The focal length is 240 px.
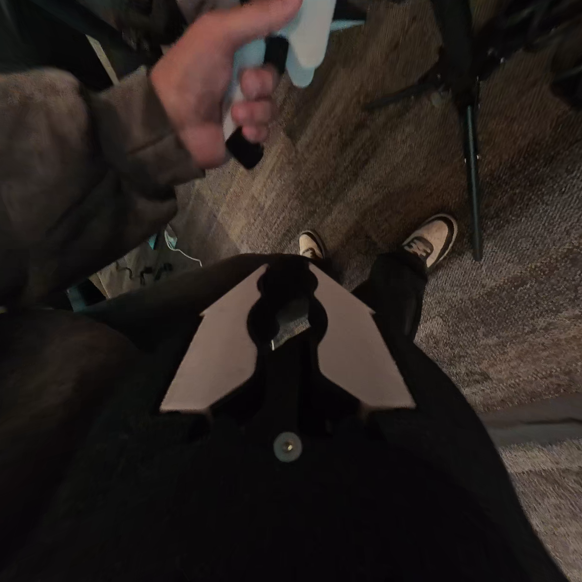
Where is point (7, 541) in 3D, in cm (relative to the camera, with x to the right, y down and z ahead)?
(-14.2, 12.6, 12.3)

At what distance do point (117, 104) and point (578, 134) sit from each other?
825 millimetres

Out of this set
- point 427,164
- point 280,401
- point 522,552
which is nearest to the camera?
point 522,552

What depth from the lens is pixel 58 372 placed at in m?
0.18

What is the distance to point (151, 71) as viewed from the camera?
0.580 feet

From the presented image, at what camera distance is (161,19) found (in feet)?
0.60

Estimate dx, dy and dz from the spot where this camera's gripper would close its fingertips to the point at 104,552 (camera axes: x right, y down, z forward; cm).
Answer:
(-2.9, 5.7, -11.4)

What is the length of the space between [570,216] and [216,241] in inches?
53.76

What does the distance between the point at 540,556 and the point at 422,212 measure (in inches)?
32.14

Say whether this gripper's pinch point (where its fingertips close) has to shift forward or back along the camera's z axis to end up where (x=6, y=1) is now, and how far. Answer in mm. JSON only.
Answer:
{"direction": "forward", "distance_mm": 279}

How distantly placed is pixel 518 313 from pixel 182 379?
85.2 centimetres

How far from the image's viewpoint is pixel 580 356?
1.933 ft

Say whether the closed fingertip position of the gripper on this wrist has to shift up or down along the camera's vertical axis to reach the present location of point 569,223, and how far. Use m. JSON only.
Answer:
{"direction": "up", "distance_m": 0.137}

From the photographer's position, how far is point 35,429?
15.5 cm

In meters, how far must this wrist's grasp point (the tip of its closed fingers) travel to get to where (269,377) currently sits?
0.20

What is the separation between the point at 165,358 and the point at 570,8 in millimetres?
694

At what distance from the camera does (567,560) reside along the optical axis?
705mm

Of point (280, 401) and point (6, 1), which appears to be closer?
point (280, 401)

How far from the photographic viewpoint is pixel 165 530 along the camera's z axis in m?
0.04

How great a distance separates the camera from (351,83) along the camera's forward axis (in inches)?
30.05

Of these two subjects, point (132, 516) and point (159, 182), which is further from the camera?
point (159, 182)

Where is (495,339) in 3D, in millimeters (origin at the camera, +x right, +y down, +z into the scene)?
(576, 135, 688)

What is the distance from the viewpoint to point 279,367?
324 millimetres

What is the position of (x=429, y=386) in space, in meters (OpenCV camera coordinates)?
(0.038, 0.027, 0.068)

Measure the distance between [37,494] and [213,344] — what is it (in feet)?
0.53

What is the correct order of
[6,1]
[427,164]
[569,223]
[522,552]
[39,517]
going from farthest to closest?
[427,164]
[569,223]
[6,1]
[39,517]
[522,552]

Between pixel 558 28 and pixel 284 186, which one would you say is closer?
pixel 558 28
